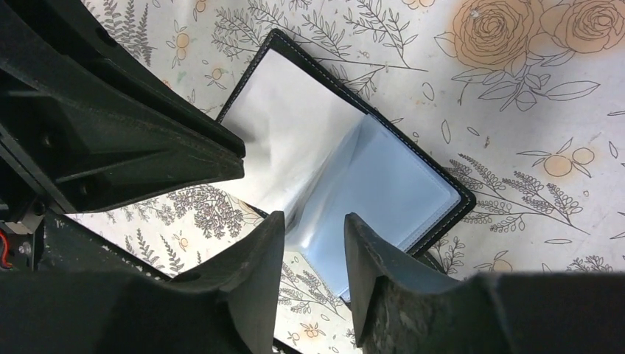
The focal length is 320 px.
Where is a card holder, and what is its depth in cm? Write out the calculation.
Location: (334, 165)
Opposite edges: (232, 94), (417, 256)
Apparent span = √((417 − 232)² + (256 − 94)²) = 246 px
True span ≈ 15.9 cm
Depth = focal length × true span ÷ apparent span = 320 × 15.9 ÷ 246 = 20.7 cm
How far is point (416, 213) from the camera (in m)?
0.185
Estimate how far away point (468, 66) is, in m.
0.169
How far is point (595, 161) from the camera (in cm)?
15.1
